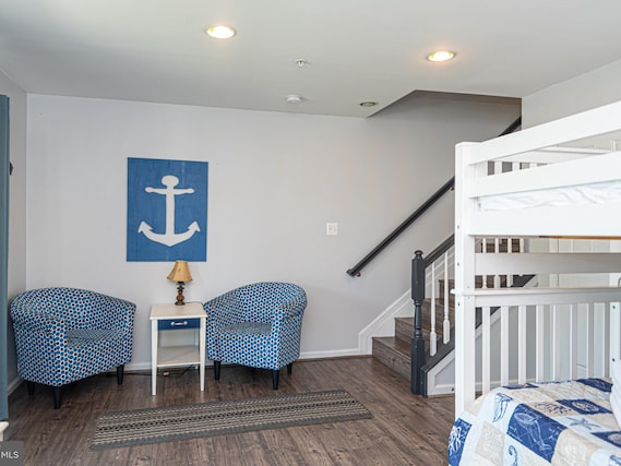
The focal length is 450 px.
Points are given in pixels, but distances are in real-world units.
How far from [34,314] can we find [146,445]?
1.23 meters

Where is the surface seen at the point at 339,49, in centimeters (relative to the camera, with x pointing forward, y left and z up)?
(268, -17, 109)

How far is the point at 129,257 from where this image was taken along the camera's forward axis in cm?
382

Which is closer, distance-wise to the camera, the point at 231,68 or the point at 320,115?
the point at 231,68

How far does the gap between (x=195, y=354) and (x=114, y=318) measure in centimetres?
71

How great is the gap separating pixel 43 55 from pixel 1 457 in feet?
8.09

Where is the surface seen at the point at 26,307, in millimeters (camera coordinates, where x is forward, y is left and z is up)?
(3081, 1981, -517)

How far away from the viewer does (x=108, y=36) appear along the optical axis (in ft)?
8.13

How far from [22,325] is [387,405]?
2.60m

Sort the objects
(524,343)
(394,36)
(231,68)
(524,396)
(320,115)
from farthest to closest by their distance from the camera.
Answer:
(320,115) > (231,68) > (394,36) > (524,343) > (524,396)

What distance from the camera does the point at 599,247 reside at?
3146 mm

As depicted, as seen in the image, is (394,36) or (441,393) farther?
(441,393)

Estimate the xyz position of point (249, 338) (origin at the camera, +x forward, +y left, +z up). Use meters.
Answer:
(3.49, 0.48, -0.82)

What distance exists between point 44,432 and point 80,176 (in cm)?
201

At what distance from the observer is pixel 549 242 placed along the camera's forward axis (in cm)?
349

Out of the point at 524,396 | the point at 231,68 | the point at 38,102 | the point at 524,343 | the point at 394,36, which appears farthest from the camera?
the point at 38,102

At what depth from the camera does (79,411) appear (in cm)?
297

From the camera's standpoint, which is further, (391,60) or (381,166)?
(381,166)

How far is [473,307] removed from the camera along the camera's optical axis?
6.17 feet

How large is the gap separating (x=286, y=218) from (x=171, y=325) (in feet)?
4.61

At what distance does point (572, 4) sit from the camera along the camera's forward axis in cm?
215

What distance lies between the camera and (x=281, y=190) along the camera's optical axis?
4.22 metres

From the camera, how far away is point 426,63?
2.92 m
